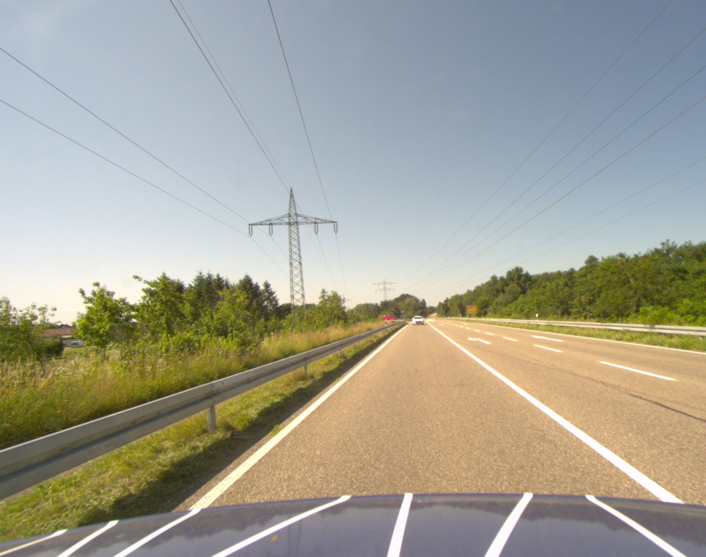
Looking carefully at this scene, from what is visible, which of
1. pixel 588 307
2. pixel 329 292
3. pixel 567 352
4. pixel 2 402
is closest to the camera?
pixel 2 402

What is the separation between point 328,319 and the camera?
42249 mm

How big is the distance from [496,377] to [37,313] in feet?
58.1

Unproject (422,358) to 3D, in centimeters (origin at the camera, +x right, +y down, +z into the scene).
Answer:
(267, 302, 1280)

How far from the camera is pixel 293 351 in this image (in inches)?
665

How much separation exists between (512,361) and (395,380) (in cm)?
464

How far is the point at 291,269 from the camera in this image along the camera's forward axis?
62.8 m

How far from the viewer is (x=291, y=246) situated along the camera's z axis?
6329 centimetres

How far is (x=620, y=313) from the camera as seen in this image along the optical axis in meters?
26.8

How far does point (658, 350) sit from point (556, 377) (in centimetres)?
737

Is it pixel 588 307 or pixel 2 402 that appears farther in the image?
pixel 588 307

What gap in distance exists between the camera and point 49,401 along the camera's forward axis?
271 inches

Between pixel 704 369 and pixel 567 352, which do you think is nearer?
pixel 704 369

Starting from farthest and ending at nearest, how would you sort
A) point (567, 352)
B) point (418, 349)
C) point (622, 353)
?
point (418, 349), point (567, 352), point (622, 353)

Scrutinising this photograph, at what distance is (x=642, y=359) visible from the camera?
9634mm

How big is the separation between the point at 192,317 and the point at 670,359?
2569 centimetres

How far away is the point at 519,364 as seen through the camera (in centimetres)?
1007

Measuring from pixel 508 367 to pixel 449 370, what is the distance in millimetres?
1856

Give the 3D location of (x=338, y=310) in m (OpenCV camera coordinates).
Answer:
(-1.46, 4.04, 43.76)

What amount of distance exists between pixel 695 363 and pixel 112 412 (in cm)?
1458

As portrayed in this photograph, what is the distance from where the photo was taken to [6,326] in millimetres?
16573

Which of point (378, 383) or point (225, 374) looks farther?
point (225, 374)

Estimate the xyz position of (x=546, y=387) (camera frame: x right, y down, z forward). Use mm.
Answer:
(4211, 2333, 6876)
